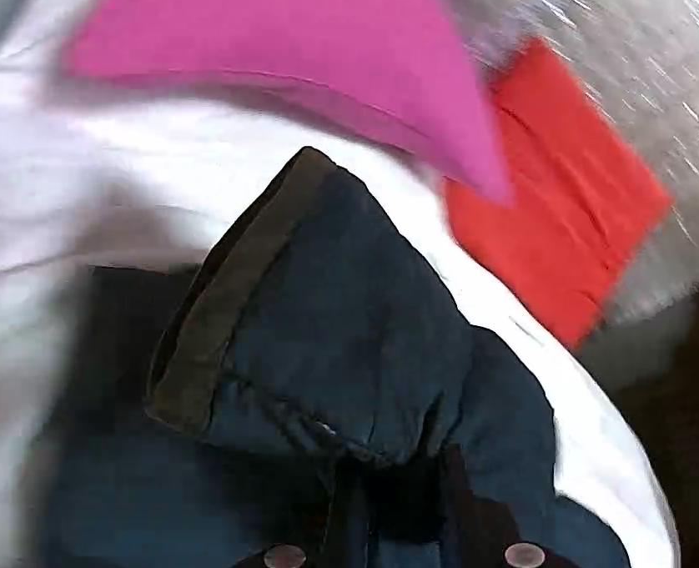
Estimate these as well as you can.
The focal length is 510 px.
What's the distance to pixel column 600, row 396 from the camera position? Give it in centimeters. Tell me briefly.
It's about 75.0 cm away.
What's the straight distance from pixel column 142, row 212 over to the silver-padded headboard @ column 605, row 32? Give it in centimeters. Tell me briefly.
The distance is about 79.3 cm.
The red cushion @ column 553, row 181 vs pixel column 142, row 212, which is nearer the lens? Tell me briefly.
Going with pixel column 142, row 212.
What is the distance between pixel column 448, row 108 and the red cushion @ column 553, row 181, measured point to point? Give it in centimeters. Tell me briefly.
Close to 42.9 cm.
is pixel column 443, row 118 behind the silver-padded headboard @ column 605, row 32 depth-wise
No.
